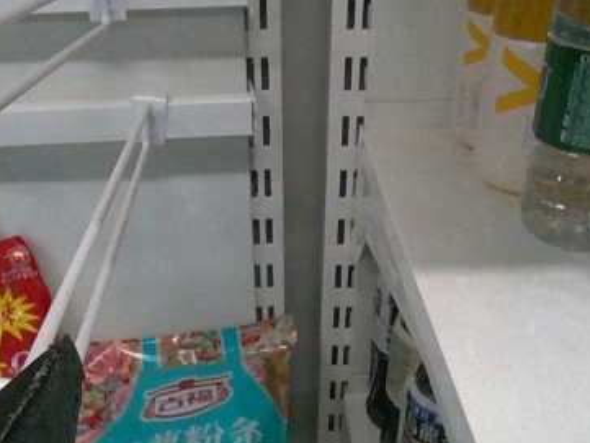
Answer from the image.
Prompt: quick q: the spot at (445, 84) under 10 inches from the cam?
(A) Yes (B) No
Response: B

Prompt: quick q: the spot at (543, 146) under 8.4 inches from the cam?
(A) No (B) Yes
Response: A

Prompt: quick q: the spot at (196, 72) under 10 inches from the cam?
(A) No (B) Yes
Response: A

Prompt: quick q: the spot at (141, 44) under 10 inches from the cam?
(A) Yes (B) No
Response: B

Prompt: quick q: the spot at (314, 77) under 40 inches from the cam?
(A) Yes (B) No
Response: A

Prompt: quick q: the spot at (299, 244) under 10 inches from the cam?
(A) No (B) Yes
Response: A

